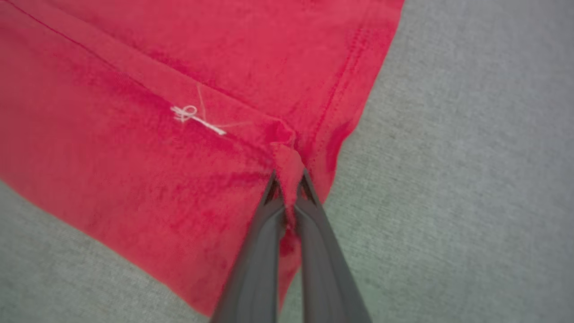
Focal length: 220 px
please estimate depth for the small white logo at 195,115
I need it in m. around 0.104 m
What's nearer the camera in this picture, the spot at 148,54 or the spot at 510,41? the spot at 148,54
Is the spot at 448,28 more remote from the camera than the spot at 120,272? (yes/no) yes
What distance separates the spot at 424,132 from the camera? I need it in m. around 0.115 m
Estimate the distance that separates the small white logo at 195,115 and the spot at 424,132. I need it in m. around 0.117 m
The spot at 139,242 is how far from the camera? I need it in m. around 0.097 m
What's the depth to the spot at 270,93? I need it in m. around 0.109 m
